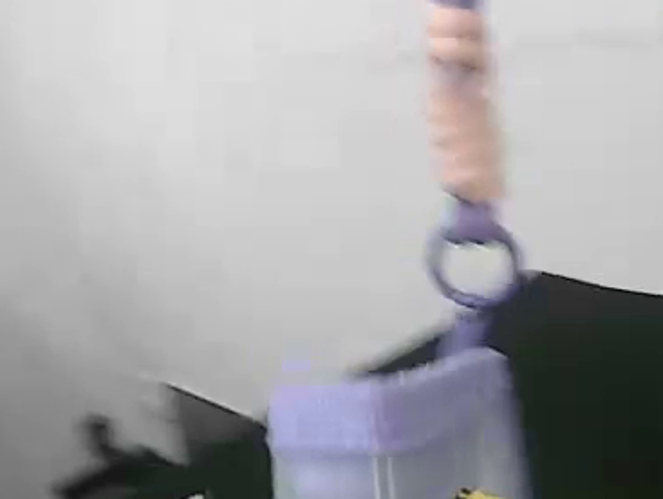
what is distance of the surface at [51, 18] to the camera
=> About 1719 mm from the camera.
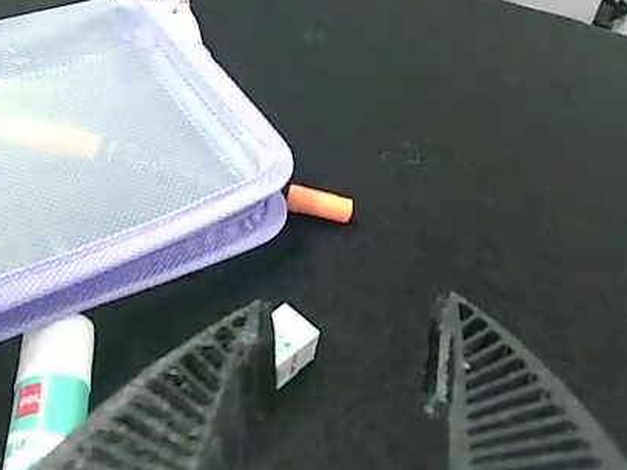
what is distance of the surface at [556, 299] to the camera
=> About 258 mm from the camera.
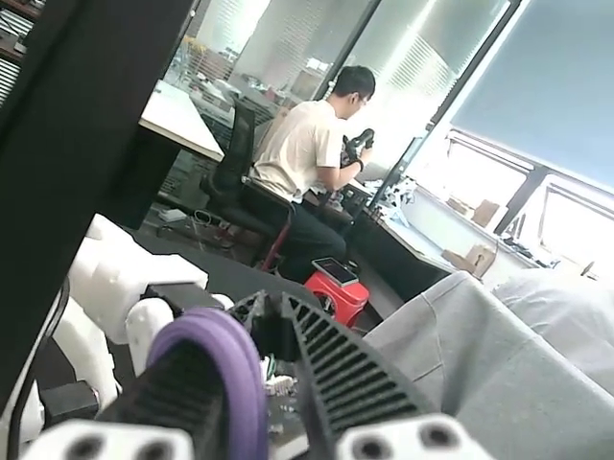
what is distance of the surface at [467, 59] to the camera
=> About 2887 mm from the camera.
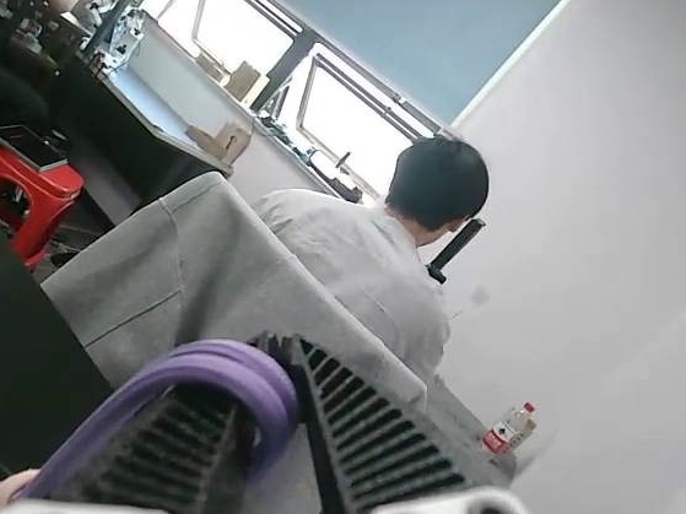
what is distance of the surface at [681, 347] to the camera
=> About 1666 mm from the camera.
